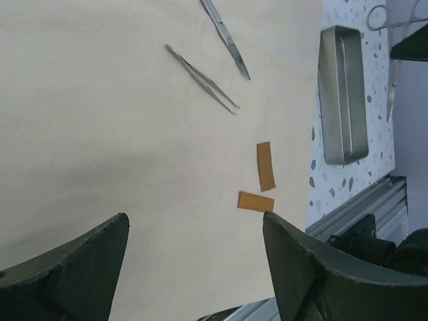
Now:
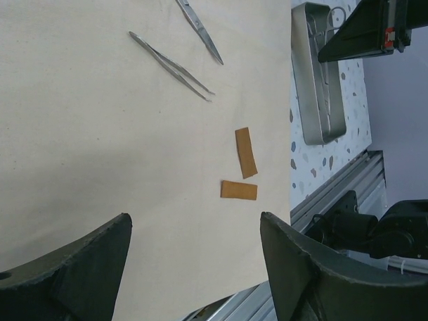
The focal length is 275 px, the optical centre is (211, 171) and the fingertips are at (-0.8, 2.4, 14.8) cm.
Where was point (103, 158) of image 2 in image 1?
[130, 160]
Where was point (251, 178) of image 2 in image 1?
[269, 191]
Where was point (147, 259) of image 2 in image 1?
[160, 260]
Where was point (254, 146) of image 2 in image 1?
[274, 160]
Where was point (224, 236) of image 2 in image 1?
[238, 246]
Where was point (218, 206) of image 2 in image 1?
[234, 216]
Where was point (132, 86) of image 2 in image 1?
[163, 95]
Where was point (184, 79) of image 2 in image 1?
[212, 91]
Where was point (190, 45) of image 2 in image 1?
[221, 59]
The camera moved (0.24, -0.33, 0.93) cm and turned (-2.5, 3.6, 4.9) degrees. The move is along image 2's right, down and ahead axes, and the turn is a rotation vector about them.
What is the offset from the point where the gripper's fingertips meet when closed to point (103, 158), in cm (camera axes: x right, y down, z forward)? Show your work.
In image 1: (130, 160)
Lens distortion: small
Corrected for the turn = (130, 160) rotated by (2.5, -3.6, -4.9) degrees = (109, 155)
Parallax in x = 109 - 103 = 6 px, too small to triangulate
Depth by eye: about 21.3 cm
Right of the camera = (x - centre x) * depth / focal length = (103 - 211) * 21.3 / 275 = -8.4 cm
Down from the camera = (y - centre y) * depth / focal length = (158 - 171) * 21.3 / 275 = -1.0 cm
Offset = (right, down, depth) - fingertips = (-8.4, -1.0, 21.3) - (-0.8, 2.4, 14.8) = (-7.6, -3.4, 6.5) cm
Between the fingers? no
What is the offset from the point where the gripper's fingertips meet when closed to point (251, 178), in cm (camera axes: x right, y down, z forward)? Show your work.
In image 1: (269, 191)
Lens distortion: small
Corrected for the turn = (269, 191) rotated by (2.5, -3.6, -4.9) degrees = (252, 175)
Parallax in y = 175 - 178 = -3 px, too small to triangulate
Depth by eye: about 33.3 cm
Right of the camera = (x - centre x) * depth / focal length = (251 - 211) * 33.3 / 275 = 4.8 cm
Down from the camera = (y - centre y) * depth / focal length = (178 - 171) * 33.3 / 275 = 0.8 cm
Offset = (right, down, depth) - fingertips = (4.8, 0.8, 33.3) - (-0.8, 2.4, 14.8) = (5.6, -1.6, 18.5) cm
Between the fingers? no
